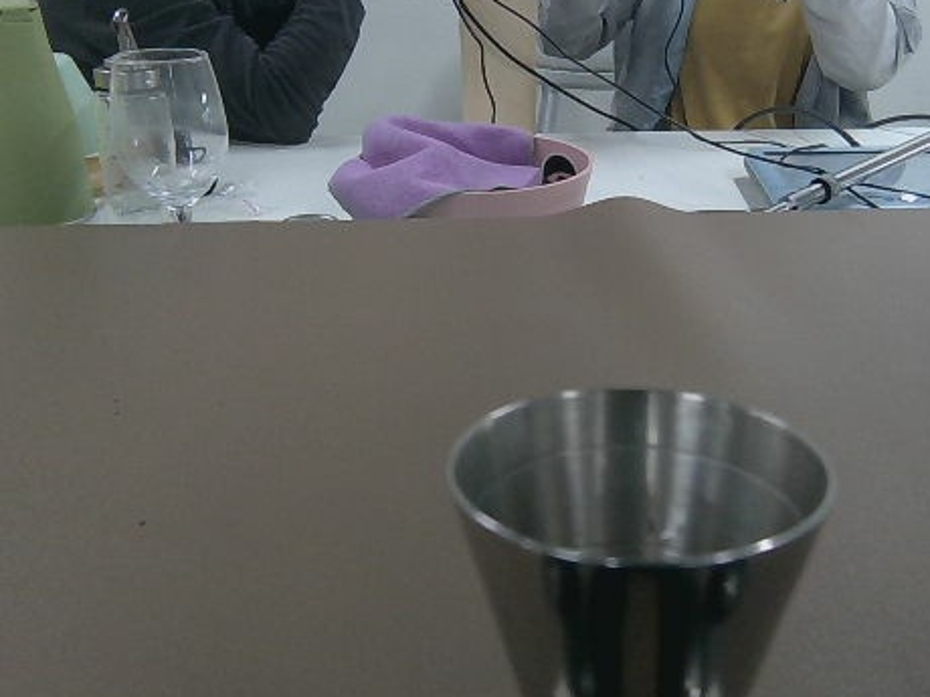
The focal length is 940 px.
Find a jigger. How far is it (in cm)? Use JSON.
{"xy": [641, 522], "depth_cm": 19.3}
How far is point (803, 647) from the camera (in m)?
0.263
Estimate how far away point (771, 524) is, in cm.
18.2
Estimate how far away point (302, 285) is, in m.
0.506
